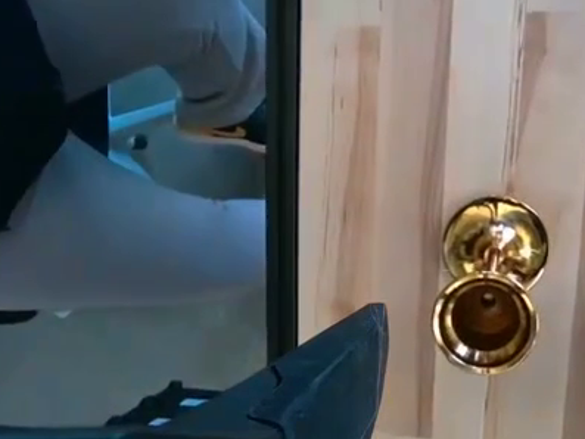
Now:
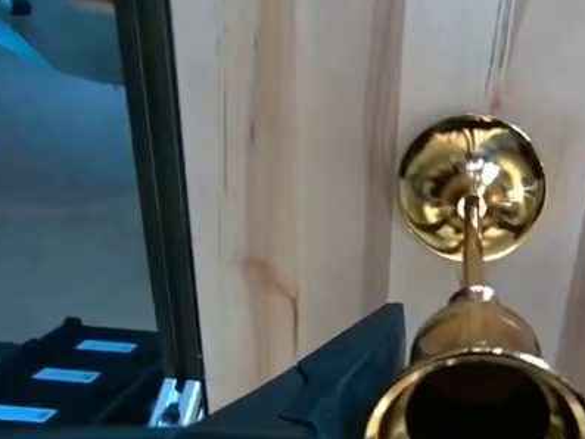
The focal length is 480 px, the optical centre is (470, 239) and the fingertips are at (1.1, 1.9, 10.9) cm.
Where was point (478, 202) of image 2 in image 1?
[498, 252]
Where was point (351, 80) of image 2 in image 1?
[411, 178]
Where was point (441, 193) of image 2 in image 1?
[472, 251]
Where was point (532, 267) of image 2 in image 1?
[543, 307]
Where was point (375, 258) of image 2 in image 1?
[426, 302]
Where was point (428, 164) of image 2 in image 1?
[462, 231]
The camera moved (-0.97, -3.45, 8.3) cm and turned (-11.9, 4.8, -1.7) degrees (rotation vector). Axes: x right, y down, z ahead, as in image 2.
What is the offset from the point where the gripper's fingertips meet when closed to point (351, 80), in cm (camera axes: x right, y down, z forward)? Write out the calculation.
In image 1: (411, 178)
Lens distortion: small
Without the rotation = (411, 178) rotated by (11.9, -4.8, 1.7) degrees = (369, 68)
Shift in x = 369 - 351 = 18 px
Pixels from centre = 369 - 470 = -101 px
Depth = (focal length × move right - pixels from centre × move ahead) / shift = (480 × (-0.97) - (-101) × 8.3) / 18 = (-465.6 - (-838.3)) / 18 = 372.7 / 18 = 20.7 cm
Right of the camera = (x - centre x) × depth / focal length = (351 - 470) × 20.7 / 480 = -5.1 cm
Down from the camera = (y - centre y) × depth / focal length = (80 - 239) × 20.7 / 480 = -6.9 cm
From the fingertips = (right, down, depth) - fingertips = (-5.1, -6.9, 20.7) - (1.1, 1.9, 10.9) = (-6.2, -8.8, 9.8) cm
If I closed now, would that point be between the fingertips? no
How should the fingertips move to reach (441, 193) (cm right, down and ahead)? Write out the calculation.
In image 1: (472, 251)
Lens distortion: small
Without the rotation = (472, 251) rotated by (11.9, -4.8, 1.7) degrees = (432, 150)
Shift in y = 150 - 193 = -43 px
Pixels from centre = 150 - 239 = -89 px
Depth = (focal length × move down - pixels from centre × move ahead) / shift = (480 × (-3.45) - (-89) × 8.3) / (-43) = (-1656 - (-738.7)) / (-43) = -917.3 / (-43) = 21.3 cm
Right of the camera = (x - centre x) × depth / focal length = (441 - 470) × 21.3 / 480 = -1.3 cm
Down from the camera = (y - centre y) × depth / focal length = (193 - 239) × 21.3 / 480 = -2.0 cm
From the fingertips = (right, down, depth) - fingertips = (-1.3, -2.0, 21.3) - (1.1, 1.9, 10.9) = (-2.4, -3.9, 10.4) cm
If I closed now, would that point be between the fingertips? no
